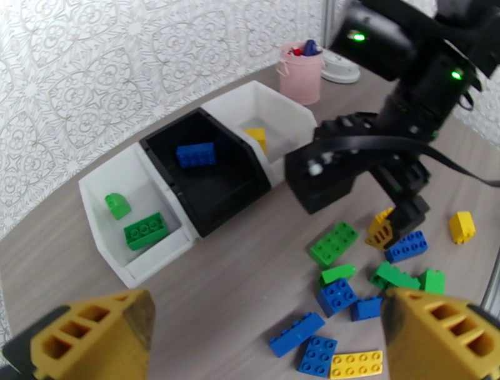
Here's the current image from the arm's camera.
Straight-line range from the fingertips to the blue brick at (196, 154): 36.0 centimetres.
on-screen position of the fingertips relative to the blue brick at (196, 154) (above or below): Below.
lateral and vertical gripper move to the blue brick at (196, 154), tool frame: 10.9 centimetres left / 6.8 centimetres down.
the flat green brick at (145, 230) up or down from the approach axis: Down.
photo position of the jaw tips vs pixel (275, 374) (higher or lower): Higher.
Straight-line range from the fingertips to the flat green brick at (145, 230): 30.4 centimetres.
